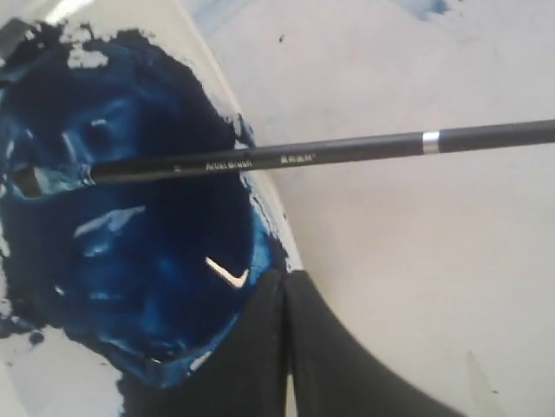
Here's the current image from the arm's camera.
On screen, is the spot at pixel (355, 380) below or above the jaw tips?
Below.

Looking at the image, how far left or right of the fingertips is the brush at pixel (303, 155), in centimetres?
Right 1.2 cm.

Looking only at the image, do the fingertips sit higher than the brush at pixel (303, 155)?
No.

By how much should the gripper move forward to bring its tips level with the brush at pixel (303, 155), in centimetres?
9.1 cm.

